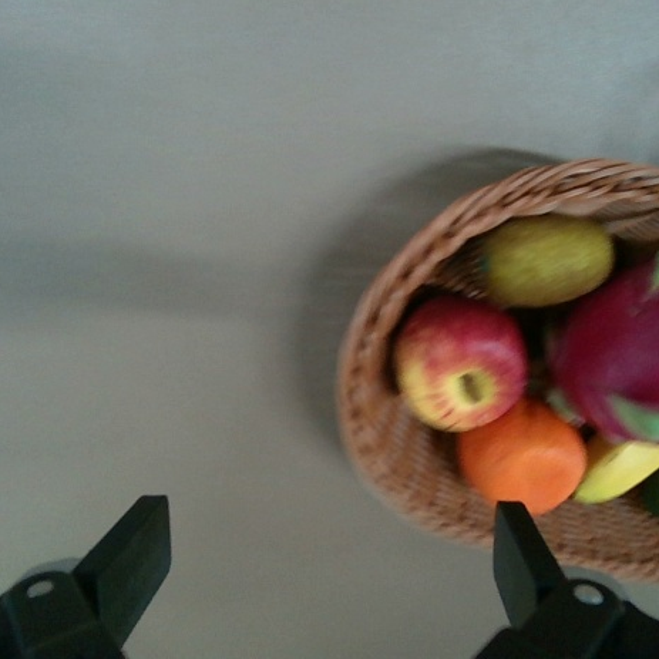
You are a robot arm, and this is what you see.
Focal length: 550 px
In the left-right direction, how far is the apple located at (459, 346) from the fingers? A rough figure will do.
0.06 m to the right.
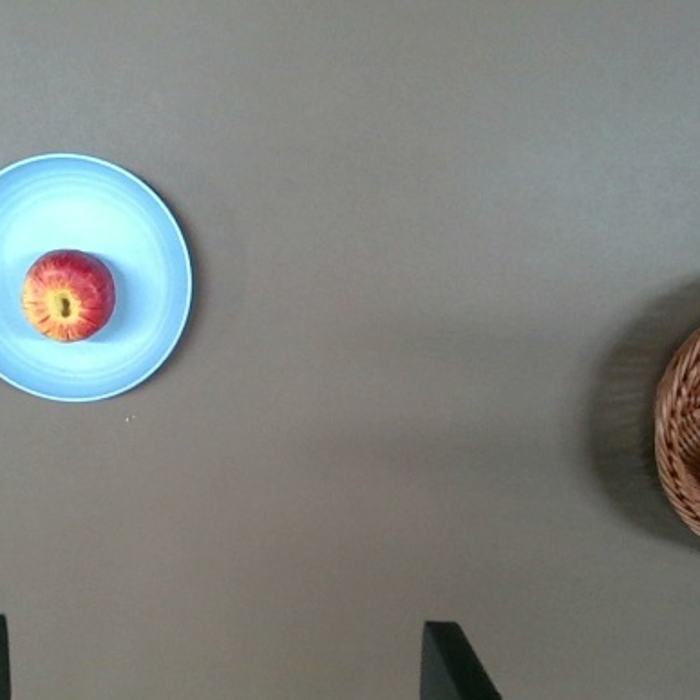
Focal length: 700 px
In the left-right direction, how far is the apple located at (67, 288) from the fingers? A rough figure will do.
0.14 m to the left.
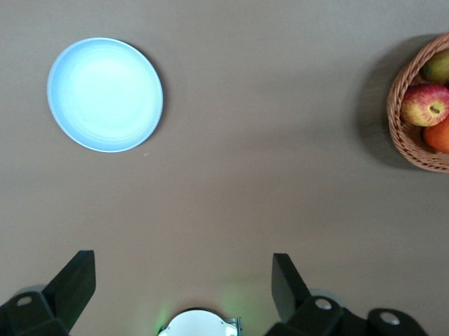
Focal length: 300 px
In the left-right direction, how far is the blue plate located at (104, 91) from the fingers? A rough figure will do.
0.17 m to the left.
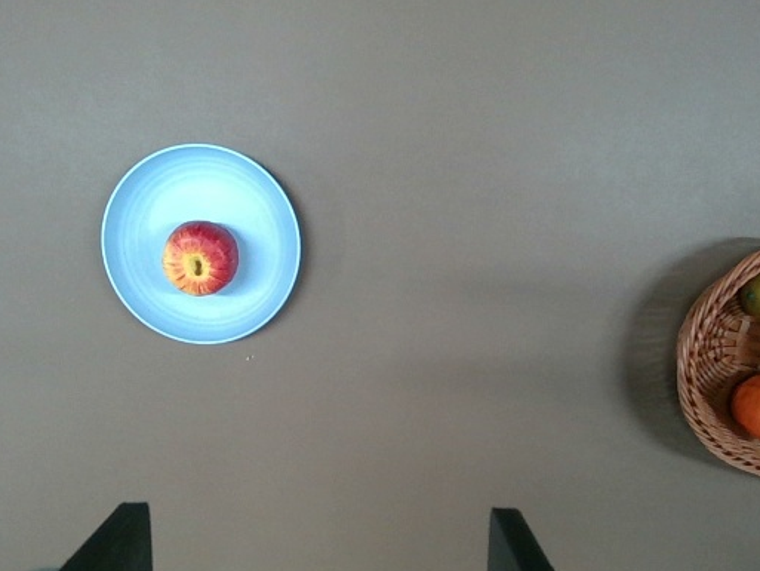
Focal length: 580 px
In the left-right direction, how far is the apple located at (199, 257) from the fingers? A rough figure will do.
0.14 m to the left.
